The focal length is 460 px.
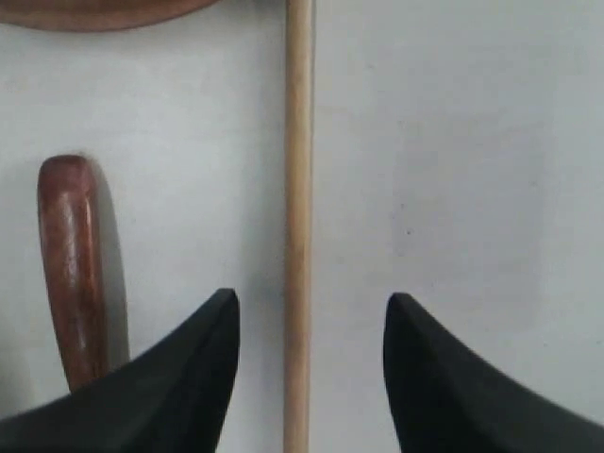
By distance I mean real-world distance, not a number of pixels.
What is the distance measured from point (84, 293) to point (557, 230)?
14.1 cm

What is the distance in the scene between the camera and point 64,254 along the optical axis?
0.420 ft

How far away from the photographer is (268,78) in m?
0.14

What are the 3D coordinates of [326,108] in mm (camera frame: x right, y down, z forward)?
(7, -29, 138)

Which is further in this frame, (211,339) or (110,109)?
(110,109)

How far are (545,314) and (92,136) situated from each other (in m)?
0.15

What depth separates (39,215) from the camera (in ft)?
0.42

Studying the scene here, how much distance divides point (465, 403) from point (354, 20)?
0.353 ft

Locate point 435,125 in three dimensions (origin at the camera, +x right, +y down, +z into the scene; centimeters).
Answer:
(4.0, -2.4, 14.0)

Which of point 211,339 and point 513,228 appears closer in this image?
point 211,339

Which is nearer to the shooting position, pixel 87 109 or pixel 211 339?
pixel 211 339

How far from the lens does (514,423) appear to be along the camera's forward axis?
6.3 centimetres

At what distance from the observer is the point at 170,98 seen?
136 millimetres

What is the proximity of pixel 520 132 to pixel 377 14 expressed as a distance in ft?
0.18

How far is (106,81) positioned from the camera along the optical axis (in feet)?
0.44

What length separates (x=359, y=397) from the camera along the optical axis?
150mm

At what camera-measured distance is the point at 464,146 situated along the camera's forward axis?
141 millimetres
